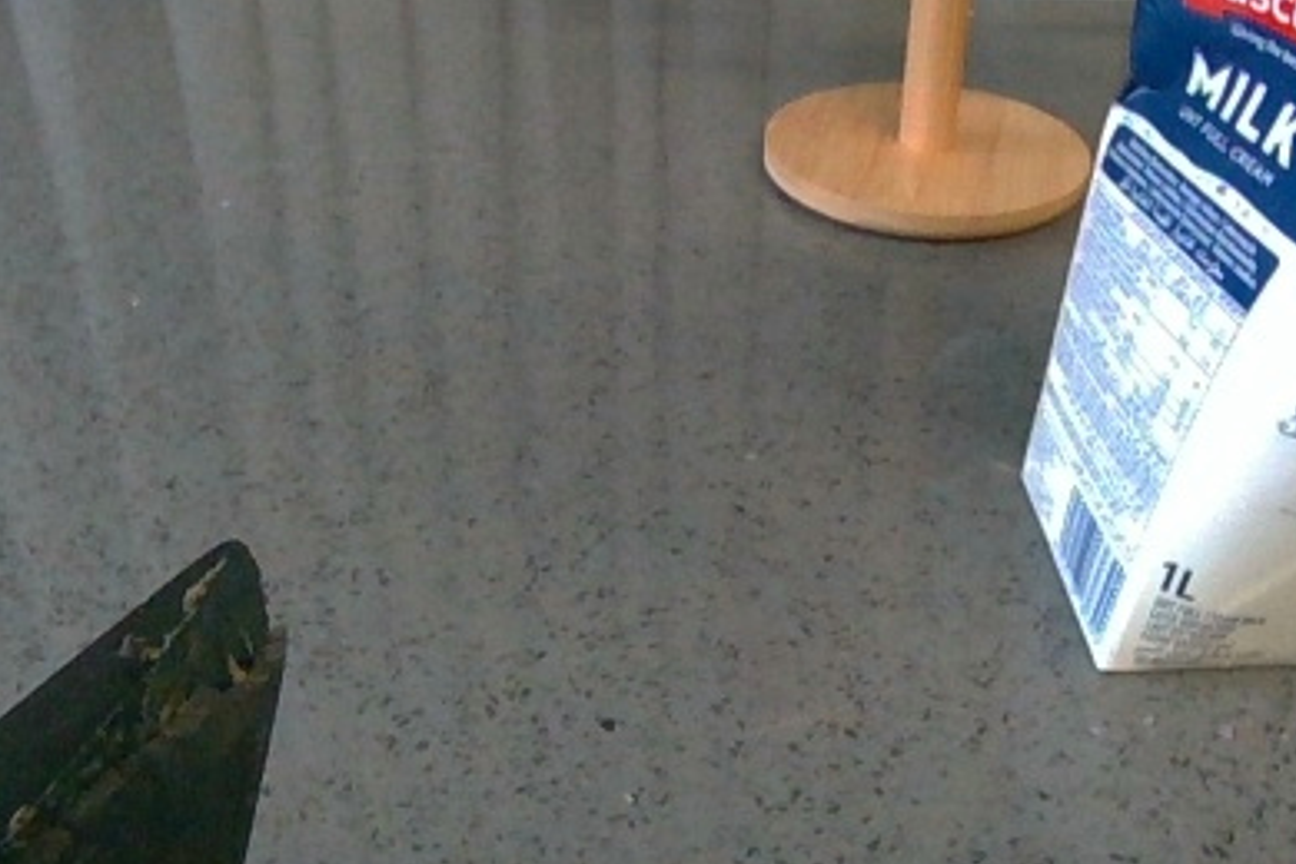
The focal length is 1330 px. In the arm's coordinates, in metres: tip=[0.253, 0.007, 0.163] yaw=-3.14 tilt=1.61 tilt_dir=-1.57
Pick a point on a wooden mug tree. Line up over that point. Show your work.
Wooden mug tree: pixel (935, 161)
Going straight down, the gripper lands: below the picture
Gap right in the picture ≈ 0.092 m
Gap up in the picture ≈ 0.397 m
Picture right, in the arm's axes = (cos(yaw), sin(yaw)) = (cos(-3.14), sin(-3.14)) = (-1.000, -0.002)
Picture up, in the arm's axes = (-sin(yaw), cos(yaw)) = (0.002, -1.000)
Move = gap right · picture right + gap up · picture up = 0.092 · (-1.000, -0.002) + 0.397 · (0.002, -1.000) = (-0.091, -0.397) m
Goal = tip + move = (0.253, 0.007) + (-0.091, -0.397) = (0.162, -0.390) m
Distance to move = √((-0.091)² + (-0.397)²) = 0.407 m
Lined up before moving (within 0.02 m)? 0.407 ≥ 0.02, so no
